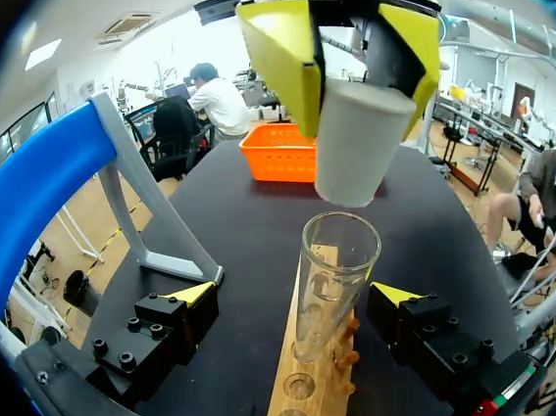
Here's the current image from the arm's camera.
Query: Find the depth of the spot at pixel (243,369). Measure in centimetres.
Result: 18.0 centimetres
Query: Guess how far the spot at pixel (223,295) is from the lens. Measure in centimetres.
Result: 26.0 centimetres
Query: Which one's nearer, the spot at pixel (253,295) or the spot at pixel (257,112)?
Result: the spot at pixel (253,295)
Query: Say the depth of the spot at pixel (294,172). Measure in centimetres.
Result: 42.8 centimetres
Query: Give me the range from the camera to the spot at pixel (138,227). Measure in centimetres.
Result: 155.9 centimetres
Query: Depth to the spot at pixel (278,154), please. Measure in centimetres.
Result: 39.8 centimetres
